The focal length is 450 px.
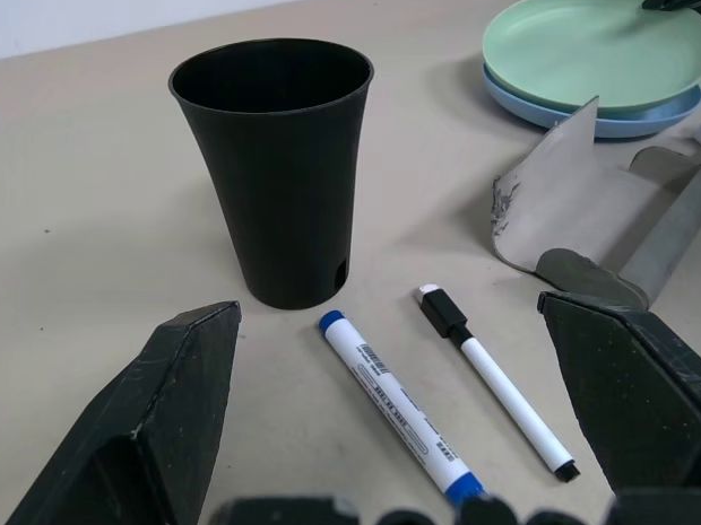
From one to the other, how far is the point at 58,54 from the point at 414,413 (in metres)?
0.56

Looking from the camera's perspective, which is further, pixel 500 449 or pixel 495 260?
pixel 495 260

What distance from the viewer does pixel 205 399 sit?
0.08 meters

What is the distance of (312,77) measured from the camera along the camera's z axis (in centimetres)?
20.7

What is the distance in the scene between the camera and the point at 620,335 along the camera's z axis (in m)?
0.08

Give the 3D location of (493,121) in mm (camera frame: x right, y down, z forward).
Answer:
(125, -124, 389)

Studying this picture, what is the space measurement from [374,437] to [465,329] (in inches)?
2.71

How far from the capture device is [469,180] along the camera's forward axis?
0.32 metres

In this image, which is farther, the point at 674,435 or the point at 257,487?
the point at 257,487

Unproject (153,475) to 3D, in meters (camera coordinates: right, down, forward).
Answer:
(-0.027, 0.029, 0.060)

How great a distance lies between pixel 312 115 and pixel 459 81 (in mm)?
341

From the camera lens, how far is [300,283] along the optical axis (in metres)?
0.22

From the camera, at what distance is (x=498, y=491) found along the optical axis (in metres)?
0.18

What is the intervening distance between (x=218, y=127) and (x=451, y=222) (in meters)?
0.17

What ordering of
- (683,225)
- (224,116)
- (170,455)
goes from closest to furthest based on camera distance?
(170,455) < (224,116) < (683,225)

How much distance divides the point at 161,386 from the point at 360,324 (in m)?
0.17

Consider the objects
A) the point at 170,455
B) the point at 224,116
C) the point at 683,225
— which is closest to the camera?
the point at 170,455

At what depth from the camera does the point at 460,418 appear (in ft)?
0.65

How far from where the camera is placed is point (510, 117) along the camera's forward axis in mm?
392

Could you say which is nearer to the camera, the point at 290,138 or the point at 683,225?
the point at 290,138

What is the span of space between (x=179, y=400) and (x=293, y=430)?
0.441 feet

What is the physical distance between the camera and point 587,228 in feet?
0.93

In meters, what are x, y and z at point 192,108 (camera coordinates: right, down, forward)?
(-0.056, -0.055, 0.157)
